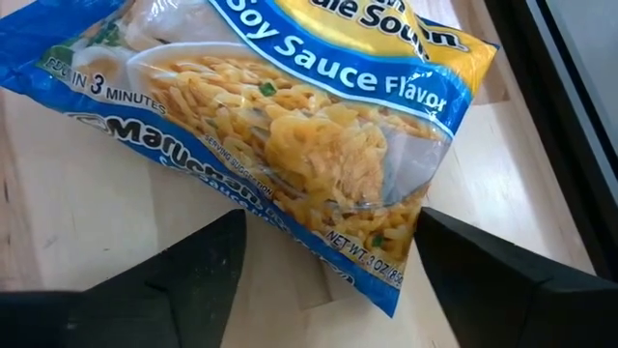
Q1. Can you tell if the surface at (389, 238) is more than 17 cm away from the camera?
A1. no

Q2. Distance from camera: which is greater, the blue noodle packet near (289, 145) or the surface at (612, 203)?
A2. the surface at (612, 203)

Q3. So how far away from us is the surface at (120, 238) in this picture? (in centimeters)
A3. 10.8 cm

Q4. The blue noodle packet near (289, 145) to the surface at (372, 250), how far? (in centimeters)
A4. 4.2 cm

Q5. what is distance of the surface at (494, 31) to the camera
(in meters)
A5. 0.172 m

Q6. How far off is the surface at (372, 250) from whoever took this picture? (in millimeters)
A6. 99 mm

